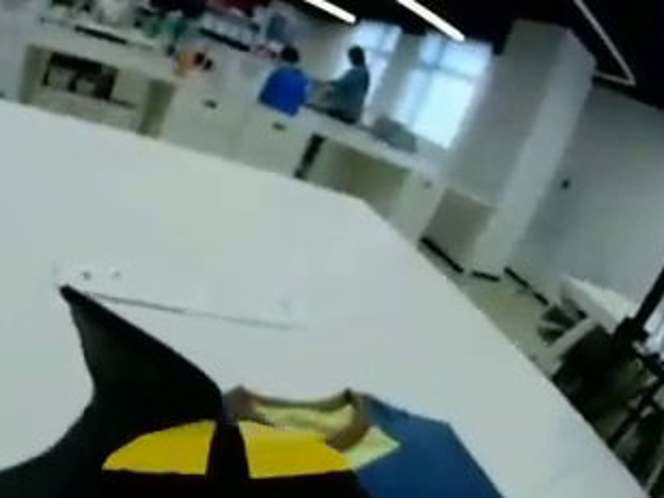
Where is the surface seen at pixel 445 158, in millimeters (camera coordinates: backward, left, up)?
(-4484, -1170, 887)

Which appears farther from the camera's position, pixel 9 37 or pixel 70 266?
pixel 9 37

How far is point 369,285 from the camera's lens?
72.3 centimetres

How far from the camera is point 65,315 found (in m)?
0.335

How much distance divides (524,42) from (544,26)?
27.0cm

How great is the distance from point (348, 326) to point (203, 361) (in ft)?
0.740

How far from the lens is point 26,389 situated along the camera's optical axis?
0.252 meters

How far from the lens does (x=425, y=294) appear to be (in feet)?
2.655

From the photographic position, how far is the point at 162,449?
0.298 ft

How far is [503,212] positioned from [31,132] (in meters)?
3.986

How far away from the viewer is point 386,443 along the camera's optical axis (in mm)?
386

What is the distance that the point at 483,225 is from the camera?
398.5 centimetres

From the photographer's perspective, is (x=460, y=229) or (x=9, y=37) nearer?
(x=9, y=37)

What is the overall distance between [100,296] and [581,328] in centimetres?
216.5

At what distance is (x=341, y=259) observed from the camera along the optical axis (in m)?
0.770

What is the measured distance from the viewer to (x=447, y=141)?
15.384ft

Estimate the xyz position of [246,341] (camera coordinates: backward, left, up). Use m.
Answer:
(-0.437, 0.081, -0.091)

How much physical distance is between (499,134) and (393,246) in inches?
140.79

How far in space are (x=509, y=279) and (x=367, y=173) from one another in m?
2.250

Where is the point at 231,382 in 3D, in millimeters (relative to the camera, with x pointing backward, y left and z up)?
(-374, 82, -115)

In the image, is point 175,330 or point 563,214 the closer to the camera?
point 175,330

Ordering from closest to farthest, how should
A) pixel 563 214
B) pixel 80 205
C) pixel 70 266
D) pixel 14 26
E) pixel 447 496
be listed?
pixel 447 496, pixel 70 266, pixel 80 205, pixel 14 26, pixel 563 214

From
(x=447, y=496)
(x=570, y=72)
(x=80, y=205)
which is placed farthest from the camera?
(x=570, y=72)
